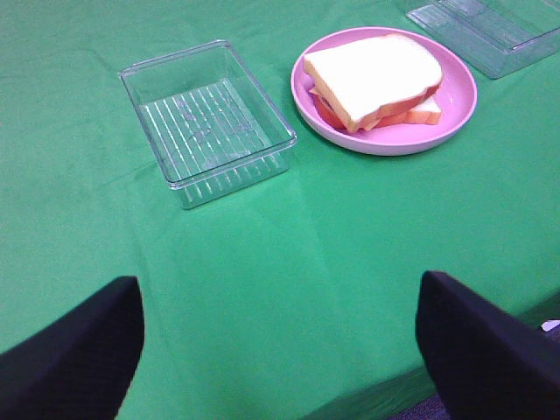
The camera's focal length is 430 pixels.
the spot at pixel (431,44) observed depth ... 54.0 centimeters.
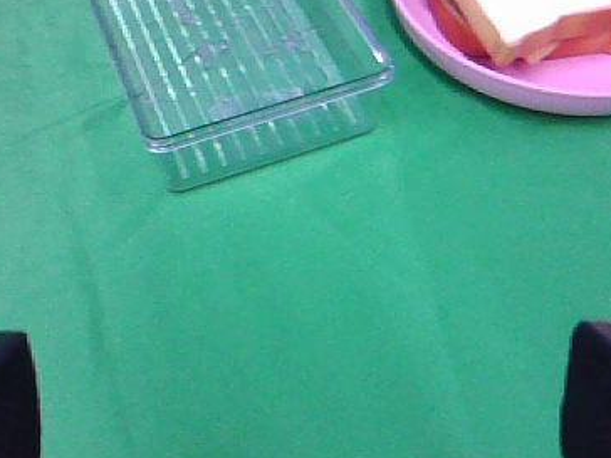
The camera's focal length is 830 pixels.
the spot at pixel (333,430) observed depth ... 36.5 centimeters.
